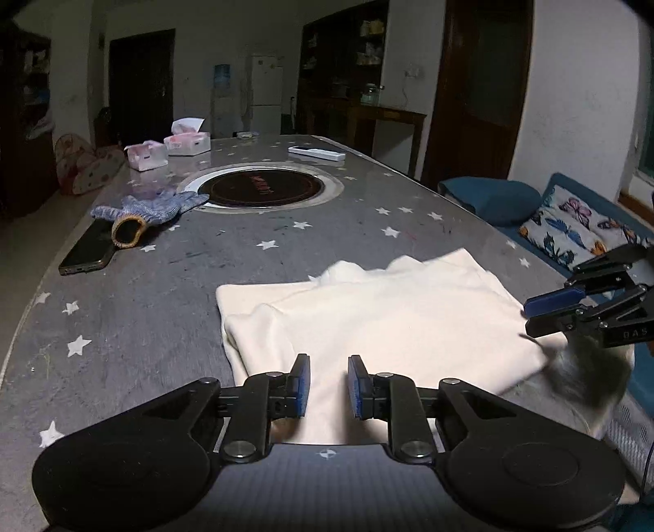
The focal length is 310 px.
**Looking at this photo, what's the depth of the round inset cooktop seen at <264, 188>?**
It's roughly 52.7 centimeters from the lens.

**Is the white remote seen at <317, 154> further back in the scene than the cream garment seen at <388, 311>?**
yep

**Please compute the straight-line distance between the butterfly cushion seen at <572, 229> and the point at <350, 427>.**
Roughly 160.5 centimeters.

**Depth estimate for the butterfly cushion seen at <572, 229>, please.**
It's roughly 114.3 centimeters from the lens.

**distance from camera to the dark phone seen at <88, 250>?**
Approximately 29.6 centimeters.

